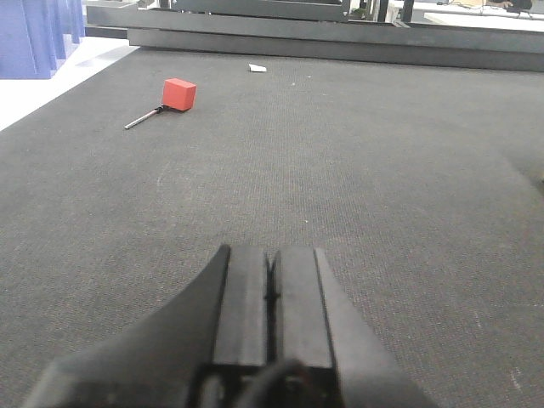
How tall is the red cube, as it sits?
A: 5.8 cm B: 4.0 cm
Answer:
B
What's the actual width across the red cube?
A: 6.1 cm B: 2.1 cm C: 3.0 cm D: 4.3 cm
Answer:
D
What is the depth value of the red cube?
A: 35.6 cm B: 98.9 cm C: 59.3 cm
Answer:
C
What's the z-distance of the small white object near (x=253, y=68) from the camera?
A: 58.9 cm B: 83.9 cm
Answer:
B
